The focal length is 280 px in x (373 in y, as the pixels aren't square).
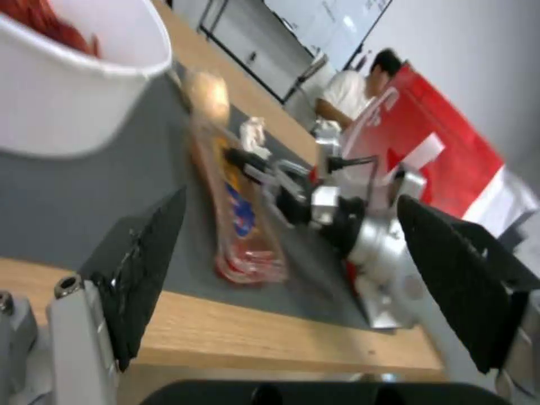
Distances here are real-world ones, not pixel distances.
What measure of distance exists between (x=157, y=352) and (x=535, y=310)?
223 millimetres

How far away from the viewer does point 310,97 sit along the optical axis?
92.31 inches

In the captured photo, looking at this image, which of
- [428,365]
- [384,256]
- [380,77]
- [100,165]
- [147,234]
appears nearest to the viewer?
[147,234]

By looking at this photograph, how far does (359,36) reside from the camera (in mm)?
3389

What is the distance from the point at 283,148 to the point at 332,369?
438 millimetres

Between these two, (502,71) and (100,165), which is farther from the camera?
(502,71)

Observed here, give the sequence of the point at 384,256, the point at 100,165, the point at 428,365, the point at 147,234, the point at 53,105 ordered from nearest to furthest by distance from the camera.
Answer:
the point at 147,234 < the point at 53,105 < the point at 100,165 < the point at 384,256 < the point at 428,365

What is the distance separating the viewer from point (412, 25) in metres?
3.30

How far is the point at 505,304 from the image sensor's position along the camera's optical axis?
0.224 ft

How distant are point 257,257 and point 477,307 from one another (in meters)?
0.25

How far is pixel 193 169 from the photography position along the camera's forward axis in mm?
366

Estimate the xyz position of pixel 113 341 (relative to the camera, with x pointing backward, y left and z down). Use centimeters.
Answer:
(-7.7, 4.4, 3.0)

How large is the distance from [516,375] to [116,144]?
0.33 meters

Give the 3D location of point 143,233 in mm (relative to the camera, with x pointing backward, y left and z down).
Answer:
(-90, 42, 7)

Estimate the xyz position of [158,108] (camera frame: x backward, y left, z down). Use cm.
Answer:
(-38.2, 15.6, -10.0)

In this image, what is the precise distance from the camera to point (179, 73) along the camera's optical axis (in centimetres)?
46.9

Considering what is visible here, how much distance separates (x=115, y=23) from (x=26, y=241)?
20.8 cm

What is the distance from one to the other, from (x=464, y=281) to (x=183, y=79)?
18.13 inches

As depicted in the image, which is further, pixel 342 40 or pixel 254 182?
pixel 342 40

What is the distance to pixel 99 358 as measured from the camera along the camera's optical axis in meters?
0.06

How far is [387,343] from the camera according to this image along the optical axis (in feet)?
1.66

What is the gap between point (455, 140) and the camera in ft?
1.28

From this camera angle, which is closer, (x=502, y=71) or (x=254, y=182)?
(x=254, y=182)
